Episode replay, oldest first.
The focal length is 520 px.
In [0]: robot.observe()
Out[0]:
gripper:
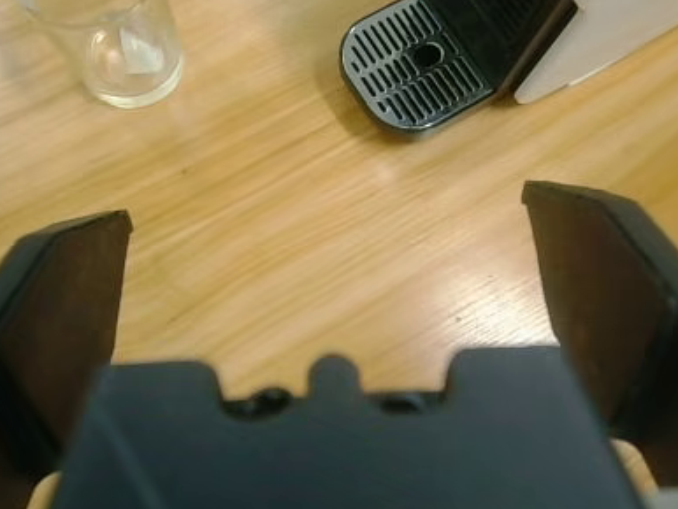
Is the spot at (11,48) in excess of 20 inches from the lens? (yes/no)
no

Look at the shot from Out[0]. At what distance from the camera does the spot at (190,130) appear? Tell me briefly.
Somewhere near 12.7 inches.

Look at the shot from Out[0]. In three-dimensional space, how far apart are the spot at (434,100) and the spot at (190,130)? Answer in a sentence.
It comes to 6.0 inches.

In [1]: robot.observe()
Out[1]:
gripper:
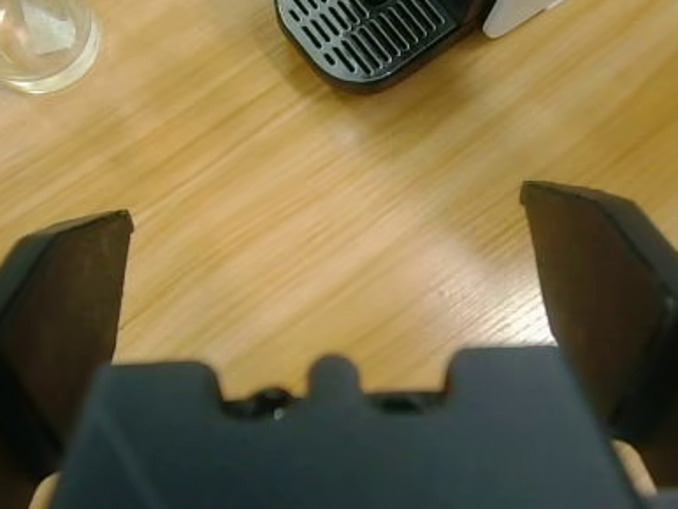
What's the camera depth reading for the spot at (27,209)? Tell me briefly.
Roughly 10.6 inches from the viewpoint.

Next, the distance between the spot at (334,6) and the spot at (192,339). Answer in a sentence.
I'd say 7.4 inches.

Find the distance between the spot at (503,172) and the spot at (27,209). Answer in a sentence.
That's roughly 10.0 inches.

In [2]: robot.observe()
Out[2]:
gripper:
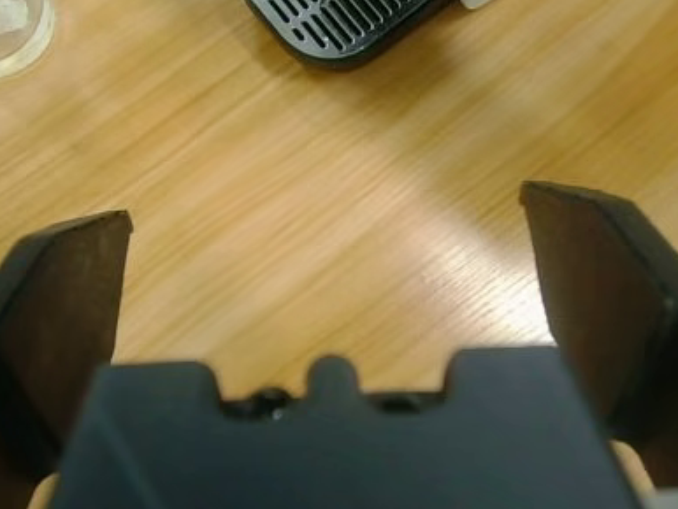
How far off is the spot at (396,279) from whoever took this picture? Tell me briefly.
Around 10.4 inches.

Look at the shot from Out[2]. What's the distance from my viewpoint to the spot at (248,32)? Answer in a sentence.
It's 10.8 inches away.

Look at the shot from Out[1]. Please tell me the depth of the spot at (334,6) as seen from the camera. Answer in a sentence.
I'd say 10.7 inches.

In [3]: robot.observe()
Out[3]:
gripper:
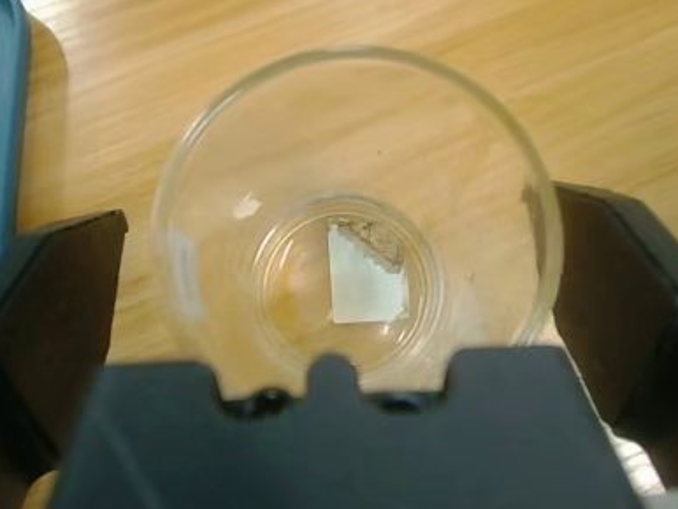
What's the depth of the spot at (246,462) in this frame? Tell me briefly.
Around 1.9 inches.

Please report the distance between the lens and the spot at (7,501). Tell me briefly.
Depth: 3.1 inches.

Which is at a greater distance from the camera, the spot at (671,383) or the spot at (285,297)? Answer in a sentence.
The spot at (285,297) sits farther back.

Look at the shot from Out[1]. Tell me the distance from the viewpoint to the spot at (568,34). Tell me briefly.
Estimated at 12.0 inches.

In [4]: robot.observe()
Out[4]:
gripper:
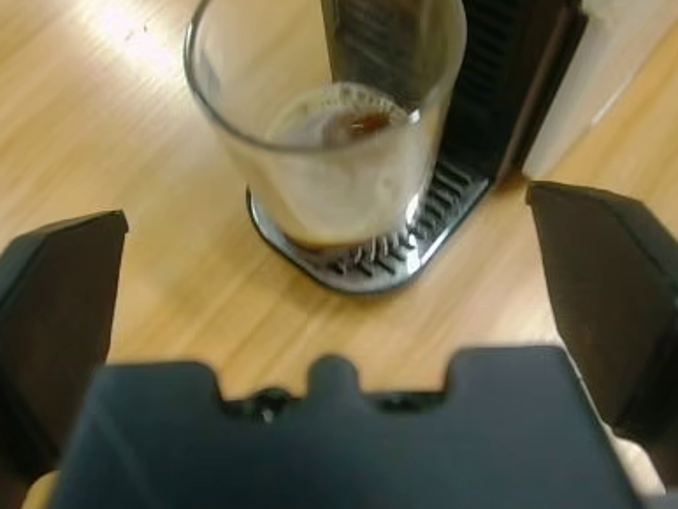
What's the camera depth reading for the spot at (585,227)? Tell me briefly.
Close to 3.9 inches.

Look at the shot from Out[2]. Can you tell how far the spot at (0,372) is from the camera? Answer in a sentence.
The depth is 2.9 inches.

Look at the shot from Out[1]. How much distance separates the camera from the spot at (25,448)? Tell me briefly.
Somewhere near 3.2 inches.

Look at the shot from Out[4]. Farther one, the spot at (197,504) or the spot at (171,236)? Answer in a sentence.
I'd go with the spot at (171,236).

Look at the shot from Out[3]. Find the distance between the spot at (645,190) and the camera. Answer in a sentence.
I'd estimate 7.1 inches.

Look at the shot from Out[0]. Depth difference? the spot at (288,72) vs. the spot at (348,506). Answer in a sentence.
That's about 11.5 inches.

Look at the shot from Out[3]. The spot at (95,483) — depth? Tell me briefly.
Around 1.9 inches.

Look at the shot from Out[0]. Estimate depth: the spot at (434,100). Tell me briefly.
Somewhere near 12.5 inches.

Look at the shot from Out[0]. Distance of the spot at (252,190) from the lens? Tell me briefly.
12.5 inches.

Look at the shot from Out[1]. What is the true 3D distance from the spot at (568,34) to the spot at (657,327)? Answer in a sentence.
The distance is about 11.0 inches.

